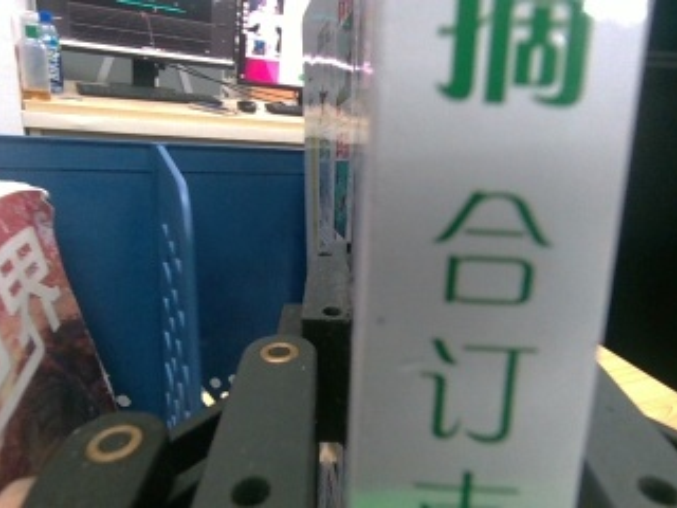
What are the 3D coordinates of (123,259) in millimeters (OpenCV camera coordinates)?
(-102, 3, 217)

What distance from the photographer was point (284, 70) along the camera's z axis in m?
1.683

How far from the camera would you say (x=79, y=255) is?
20.7cm

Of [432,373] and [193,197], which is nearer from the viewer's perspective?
[432,373]

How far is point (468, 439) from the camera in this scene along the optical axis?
5.0 centimetres

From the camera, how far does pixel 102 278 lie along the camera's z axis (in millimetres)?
216

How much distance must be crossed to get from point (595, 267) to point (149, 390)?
0.250 metres

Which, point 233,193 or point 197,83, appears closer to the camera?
point 233,193

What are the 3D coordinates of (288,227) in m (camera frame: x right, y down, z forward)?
(-0.027, -0.014, 0.252)

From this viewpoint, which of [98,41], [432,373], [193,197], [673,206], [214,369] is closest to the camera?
[432,373]

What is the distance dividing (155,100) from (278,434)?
1596mm

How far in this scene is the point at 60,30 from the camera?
141.9 cm

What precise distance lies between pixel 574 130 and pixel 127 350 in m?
0.240

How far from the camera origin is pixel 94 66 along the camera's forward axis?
1.652m

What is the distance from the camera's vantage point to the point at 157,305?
23.2cm

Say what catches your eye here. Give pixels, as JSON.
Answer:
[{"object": "blue divider", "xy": [176, 276]}]

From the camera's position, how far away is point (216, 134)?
1.307 metres

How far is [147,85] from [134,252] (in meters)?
1.662
